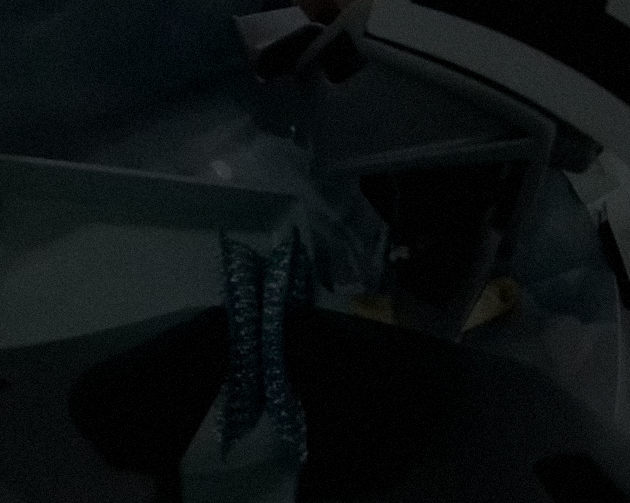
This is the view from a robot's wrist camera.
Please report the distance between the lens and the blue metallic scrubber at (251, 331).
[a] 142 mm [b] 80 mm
[b]
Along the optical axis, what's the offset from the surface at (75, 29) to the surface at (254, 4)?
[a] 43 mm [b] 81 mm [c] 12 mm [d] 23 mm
[b]
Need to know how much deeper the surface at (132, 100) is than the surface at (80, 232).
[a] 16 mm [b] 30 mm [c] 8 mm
[b]
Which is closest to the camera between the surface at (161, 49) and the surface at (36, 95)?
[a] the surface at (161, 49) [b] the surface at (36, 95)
[b]
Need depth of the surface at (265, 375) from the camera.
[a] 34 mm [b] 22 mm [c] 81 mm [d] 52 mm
[c]
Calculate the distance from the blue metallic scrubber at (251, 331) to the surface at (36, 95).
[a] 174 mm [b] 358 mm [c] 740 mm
[a]
